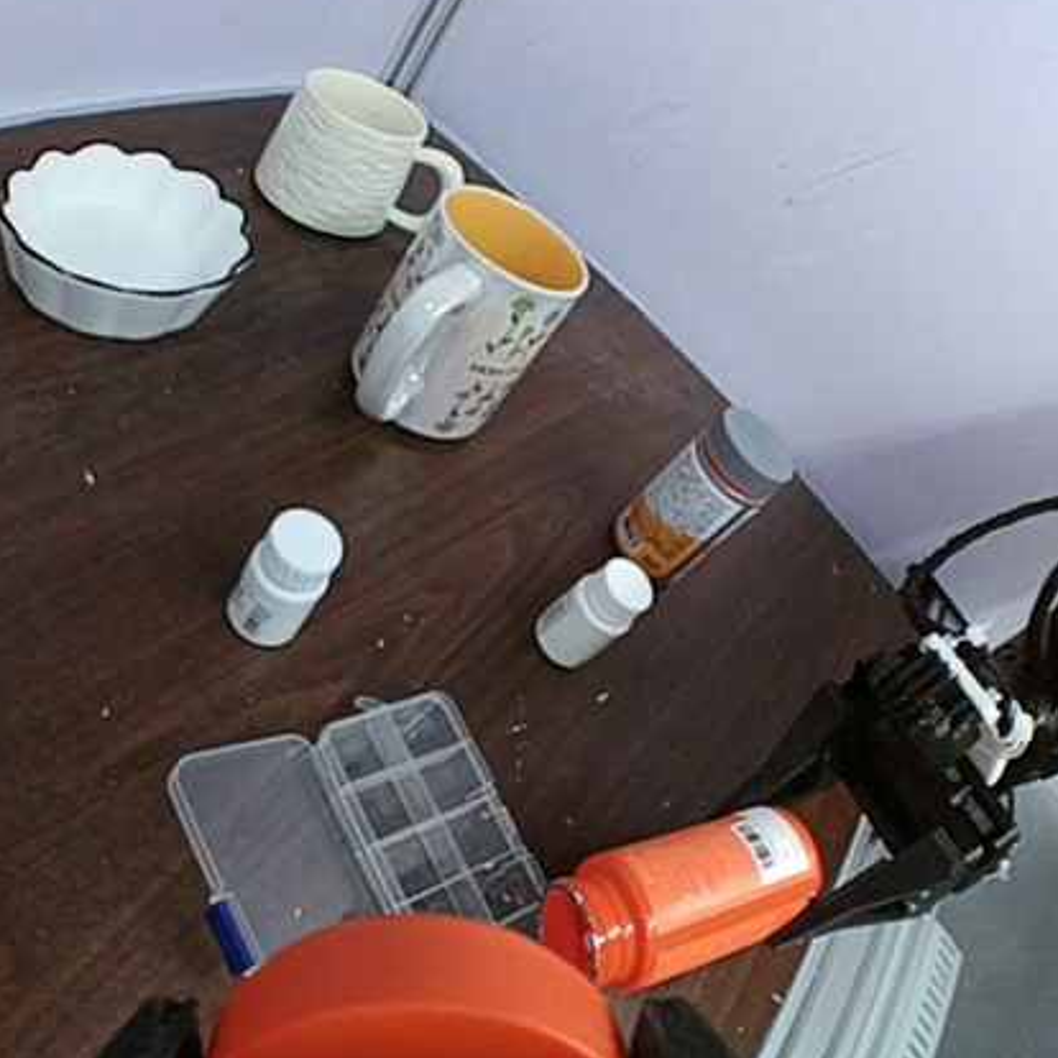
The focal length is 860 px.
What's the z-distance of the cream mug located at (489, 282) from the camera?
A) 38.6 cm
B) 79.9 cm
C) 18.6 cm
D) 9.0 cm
A)
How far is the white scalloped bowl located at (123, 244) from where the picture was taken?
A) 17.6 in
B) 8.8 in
A)
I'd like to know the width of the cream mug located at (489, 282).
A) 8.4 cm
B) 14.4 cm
A)
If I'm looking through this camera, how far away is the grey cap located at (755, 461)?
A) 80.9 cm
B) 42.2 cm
B)
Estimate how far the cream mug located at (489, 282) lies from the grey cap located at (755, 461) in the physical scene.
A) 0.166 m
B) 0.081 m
A)
